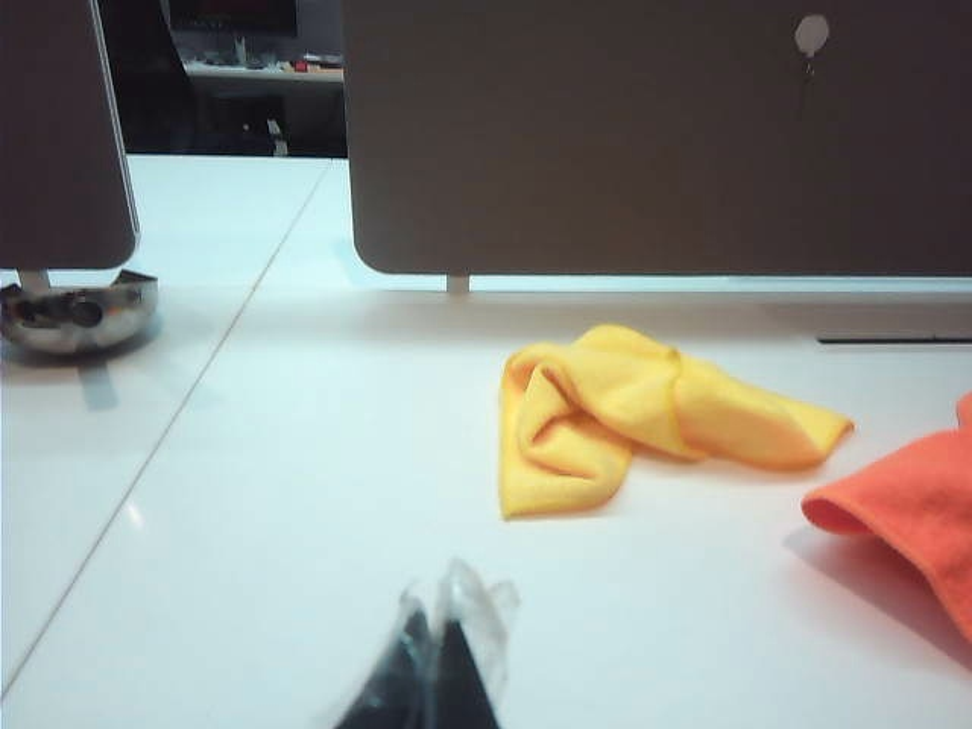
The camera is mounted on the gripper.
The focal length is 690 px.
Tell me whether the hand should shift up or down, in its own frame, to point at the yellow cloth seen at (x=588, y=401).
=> down
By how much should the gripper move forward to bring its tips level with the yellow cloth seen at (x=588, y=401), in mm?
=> around 315 mm
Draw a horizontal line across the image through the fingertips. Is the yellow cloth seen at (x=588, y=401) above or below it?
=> above
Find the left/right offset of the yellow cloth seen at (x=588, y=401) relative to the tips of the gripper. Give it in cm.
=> right 6.4 cm
